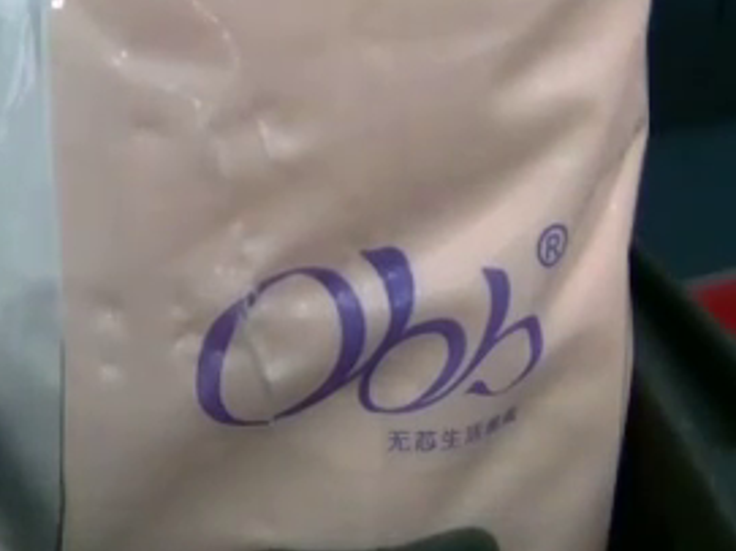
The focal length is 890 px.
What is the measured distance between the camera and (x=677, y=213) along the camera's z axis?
2.063 ft

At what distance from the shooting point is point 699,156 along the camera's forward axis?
27.57 inches

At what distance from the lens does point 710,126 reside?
0.741m

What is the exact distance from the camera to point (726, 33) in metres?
0.886

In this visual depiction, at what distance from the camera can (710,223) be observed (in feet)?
2.049
